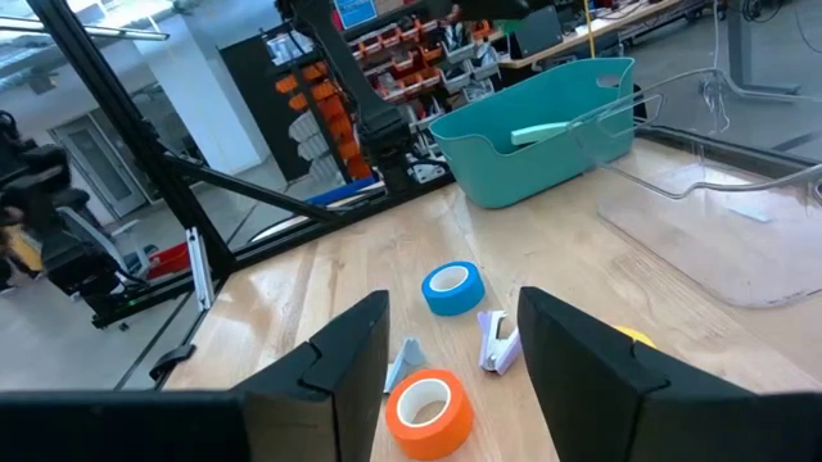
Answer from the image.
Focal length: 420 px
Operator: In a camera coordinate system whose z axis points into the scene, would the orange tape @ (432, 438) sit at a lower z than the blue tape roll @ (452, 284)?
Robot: yes
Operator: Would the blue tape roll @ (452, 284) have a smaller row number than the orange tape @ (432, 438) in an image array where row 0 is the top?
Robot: yes
